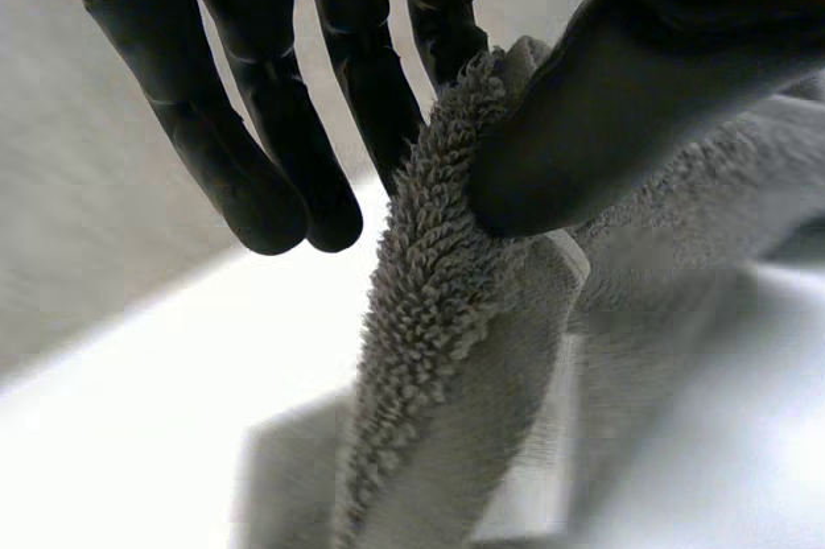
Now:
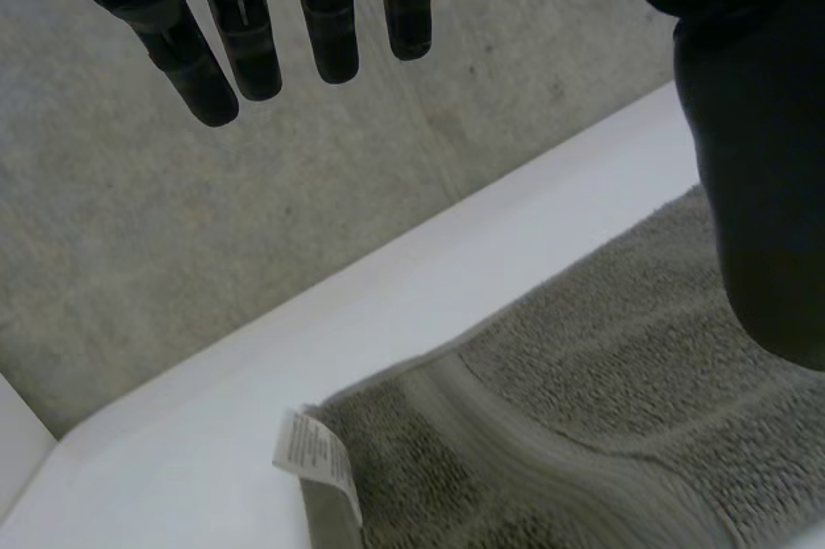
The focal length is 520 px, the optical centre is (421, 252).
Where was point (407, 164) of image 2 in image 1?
[168, 222]
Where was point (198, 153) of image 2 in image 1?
out of view
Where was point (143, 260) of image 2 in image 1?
out of view
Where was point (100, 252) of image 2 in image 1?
out of view
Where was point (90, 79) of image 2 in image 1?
out of view
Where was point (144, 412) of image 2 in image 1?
out of view
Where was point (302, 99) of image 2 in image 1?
[37, 158]
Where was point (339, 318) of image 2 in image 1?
[61, 403]
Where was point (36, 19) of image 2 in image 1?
out of view
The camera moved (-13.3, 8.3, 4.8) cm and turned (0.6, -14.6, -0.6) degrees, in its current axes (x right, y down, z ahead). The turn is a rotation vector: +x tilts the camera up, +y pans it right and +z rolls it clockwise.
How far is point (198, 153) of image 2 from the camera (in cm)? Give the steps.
Match in image 1: out of view, so can't triangulate
Estimated depth ~ 60.6 cm
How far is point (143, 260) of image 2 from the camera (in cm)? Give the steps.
Match in image 1: out of view, so can't triangulate
Estimated depth ~ 60.2 cm
